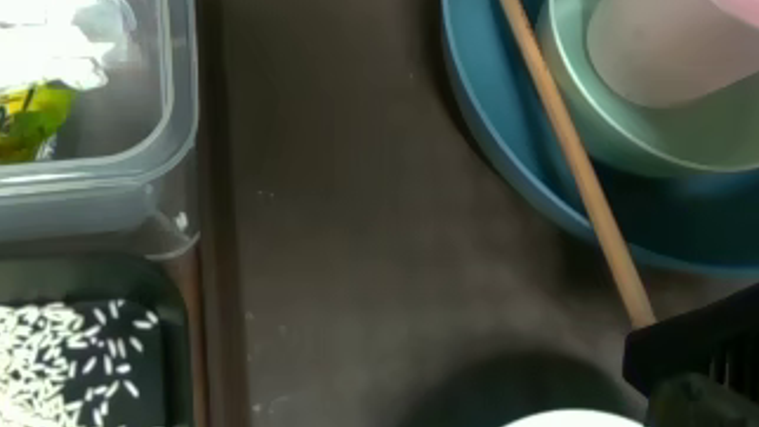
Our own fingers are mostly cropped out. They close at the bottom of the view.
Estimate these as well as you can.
I want to know how far the pale-green bowl at pixel [727, 133] is from the camera.
[A] 20.1 in
[B] 11.8 in
Answer: [B] 11.8 in
How far does the pale-green bowl at pixel [727, 133] sit to either side of the jaws?
[A] left: 6.4 in
[B] right: 6.4 in
Answer: [B] right: 6.4 in
